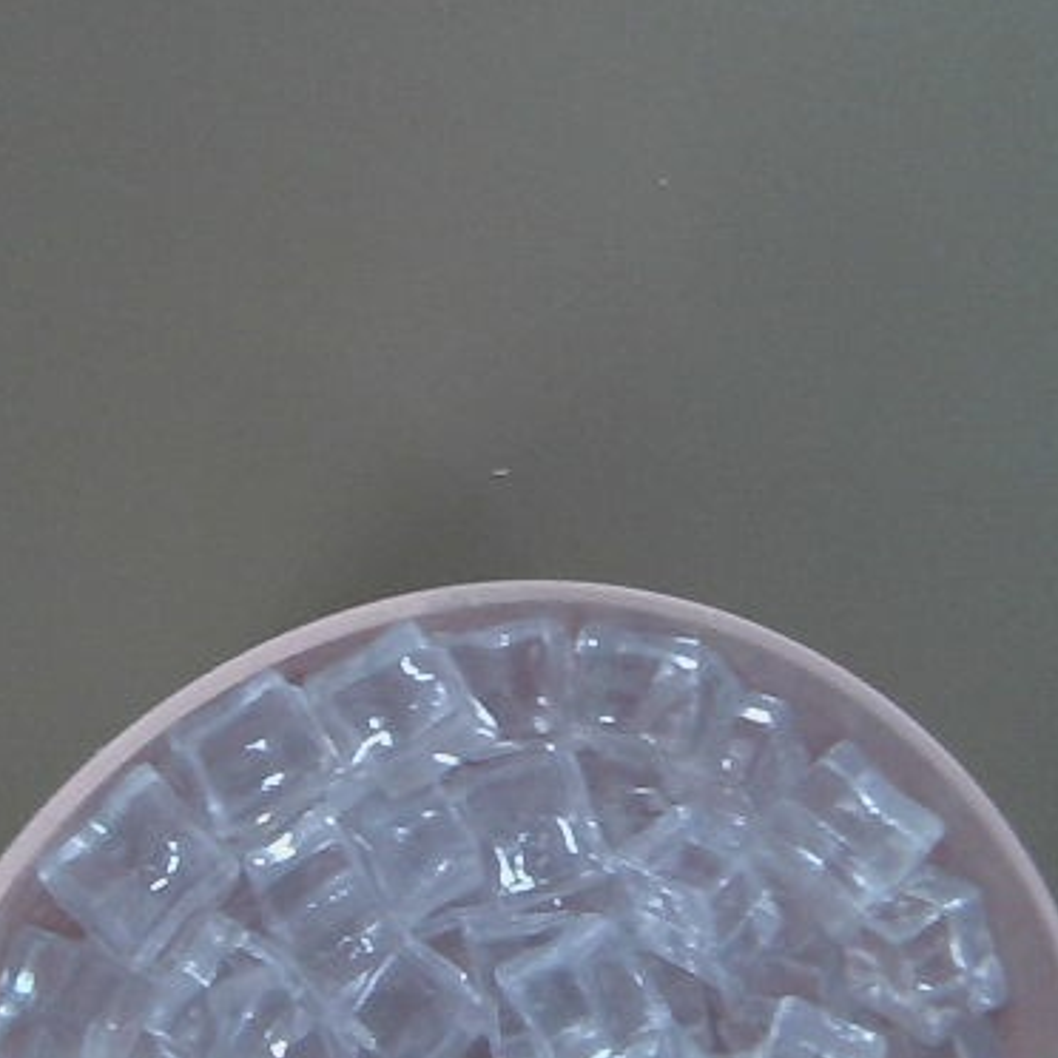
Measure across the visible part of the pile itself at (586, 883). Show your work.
True size ~ 15.2 cm
Edge pixels: (44, 883), (968, 883)
Apparent size = 968 - 44 = 924 px
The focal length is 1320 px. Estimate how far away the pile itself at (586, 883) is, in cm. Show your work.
Distance = focal length * true size / apparent size = 1320 * 15.2 / 924 = 21.7 cm
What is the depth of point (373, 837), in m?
0.225
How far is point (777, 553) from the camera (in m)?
0.310
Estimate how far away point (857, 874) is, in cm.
22.6
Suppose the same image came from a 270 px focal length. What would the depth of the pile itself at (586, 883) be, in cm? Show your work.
Distance = focal length * true size / apparent size = 270 * 15.2 / 924 = 4.4 cm
